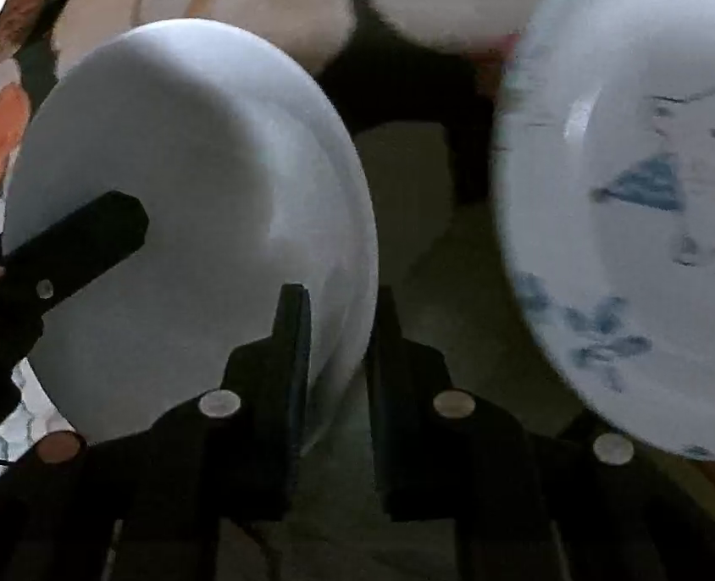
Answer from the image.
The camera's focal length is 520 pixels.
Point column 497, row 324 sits 21.4 cm from the camera.
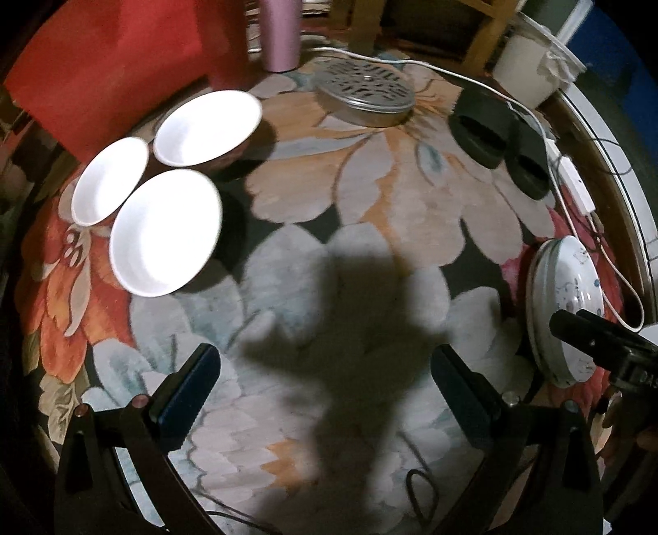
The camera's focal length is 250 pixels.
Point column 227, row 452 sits 16.8 cm from the camera.
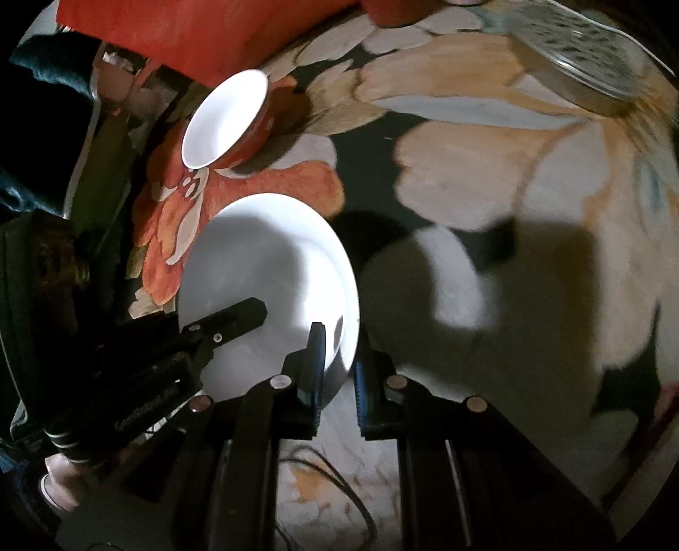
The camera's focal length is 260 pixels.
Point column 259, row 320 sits 15.3 cm from the camera.
